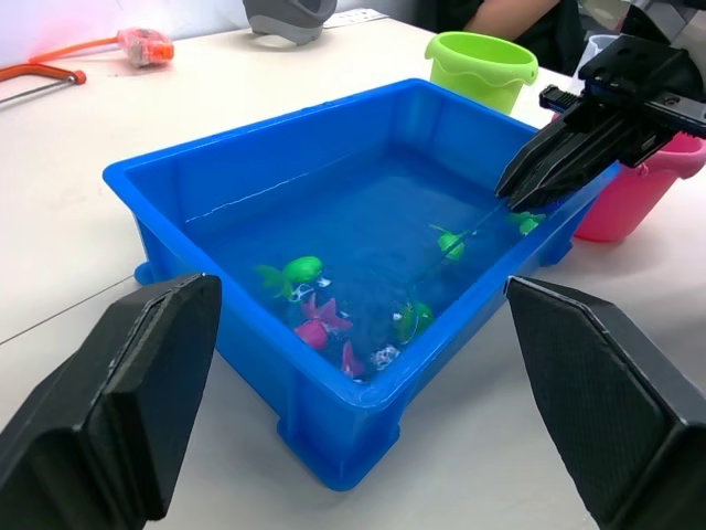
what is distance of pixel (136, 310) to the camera 6.9 centimeters
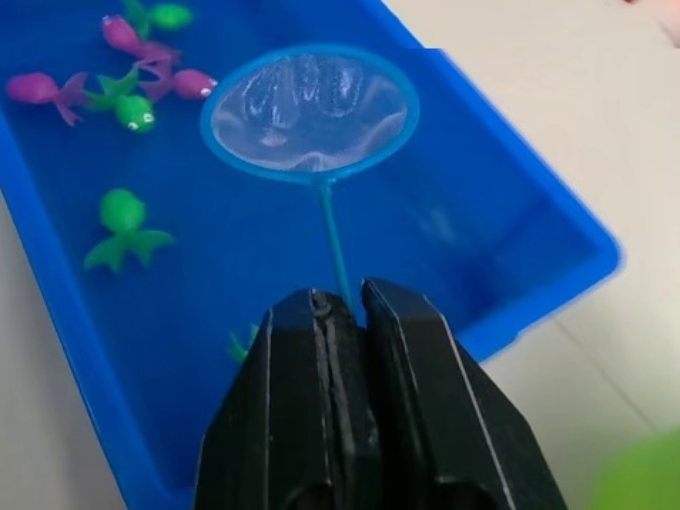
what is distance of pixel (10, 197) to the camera 18.0 centimeters
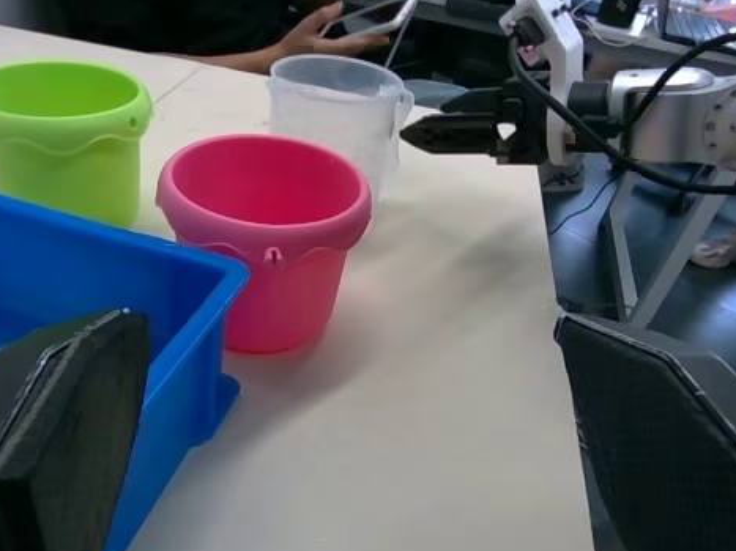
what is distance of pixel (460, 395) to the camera 35.9 centimeters
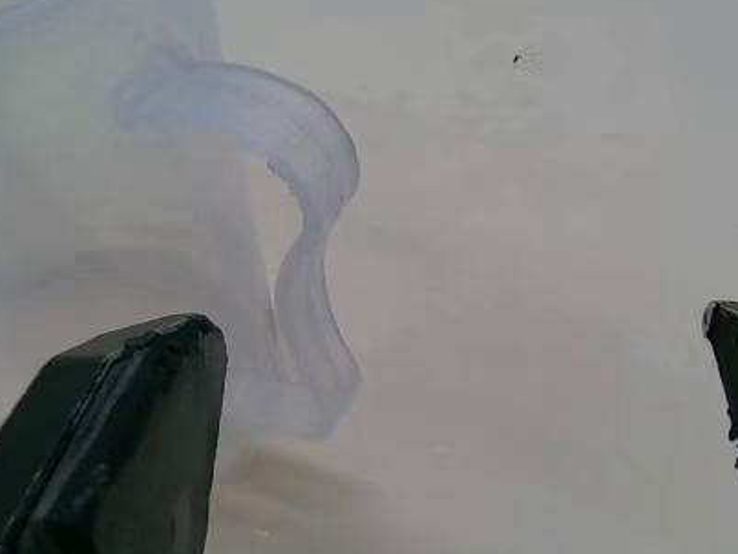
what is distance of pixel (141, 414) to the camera 6.9 centimeters
